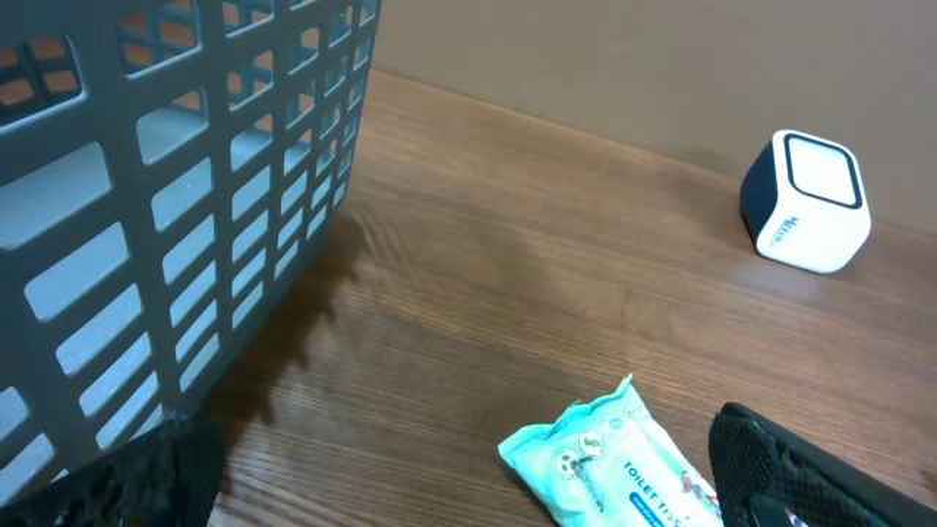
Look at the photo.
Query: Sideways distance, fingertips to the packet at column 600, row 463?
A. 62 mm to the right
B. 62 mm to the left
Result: A. 62 mm to the right
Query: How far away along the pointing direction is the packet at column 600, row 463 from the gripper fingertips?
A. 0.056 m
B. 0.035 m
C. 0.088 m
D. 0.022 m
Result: C. 0.088 m
